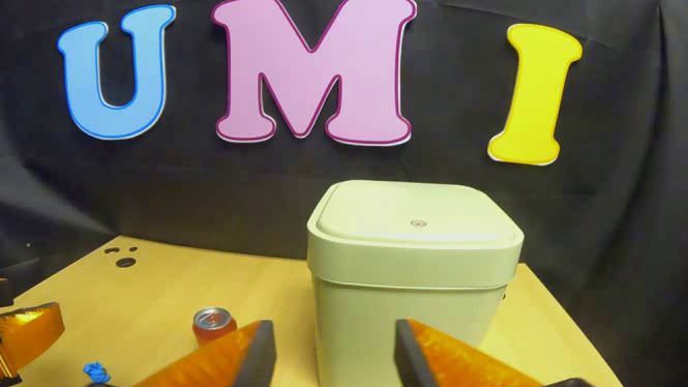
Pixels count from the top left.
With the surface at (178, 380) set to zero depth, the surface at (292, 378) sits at 302mm.
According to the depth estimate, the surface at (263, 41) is 488mm from the camera.
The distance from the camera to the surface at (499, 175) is 583mm.
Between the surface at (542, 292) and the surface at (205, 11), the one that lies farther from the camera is the surface at (542, 292).
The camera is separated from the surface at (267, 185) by 634mm.
